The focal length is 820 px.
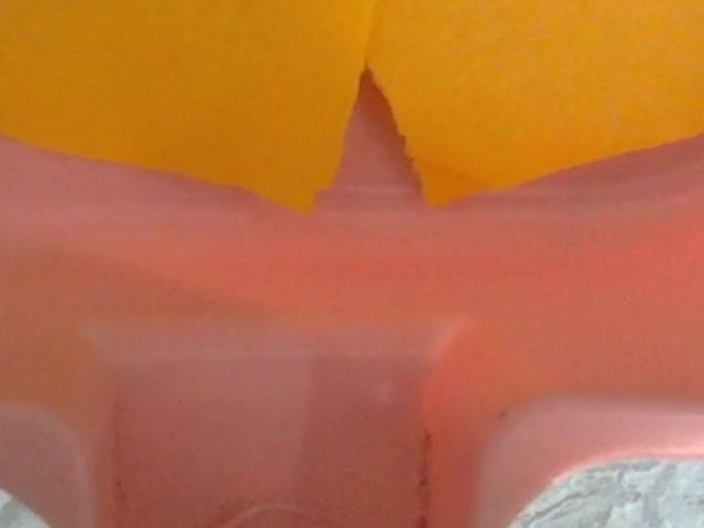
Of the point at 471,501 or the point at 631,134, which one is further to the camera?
the point at 631,134

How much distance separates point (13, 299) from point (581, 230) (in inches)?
1.92

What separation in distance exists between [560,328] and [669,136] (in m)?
0.026

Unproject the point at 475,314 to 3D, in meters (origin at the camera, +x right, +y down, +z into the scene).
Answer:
(0.009, 0.004, 0.064)

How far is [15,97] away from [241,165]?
0.067ft

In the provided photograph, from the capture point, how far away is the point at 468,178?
0.254 ft

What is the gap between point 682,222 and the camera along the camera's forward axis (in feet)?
0.248

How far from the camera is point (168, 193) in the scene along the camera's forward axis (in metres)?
0.073

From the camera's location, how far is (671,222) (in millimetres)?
76

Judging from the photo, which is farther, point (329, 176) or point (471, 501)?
point (329, 176)

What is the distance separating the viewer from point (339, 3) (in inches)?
2.80

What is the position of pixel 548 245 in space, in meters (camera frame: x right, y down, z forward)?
(0.017, -0.002, 0.074)

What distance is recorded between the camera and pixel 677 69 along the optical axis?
3.02 inches

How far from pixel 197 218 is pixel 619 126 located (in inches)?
1.54

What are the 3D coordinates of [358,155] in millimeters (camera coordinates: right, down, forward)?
(0, -10, 76)

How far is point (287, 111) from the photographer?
73mm

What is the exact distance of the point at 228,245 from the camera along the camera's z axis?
2.76 inches

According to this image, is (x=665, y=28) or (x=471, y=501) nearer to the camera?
(x=471, y=501)

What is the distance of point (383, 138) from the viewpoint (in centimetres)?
7.6

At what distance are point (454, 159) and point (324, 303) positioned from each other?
0.073 feet

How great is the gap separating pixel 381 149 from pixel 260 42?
0.014m
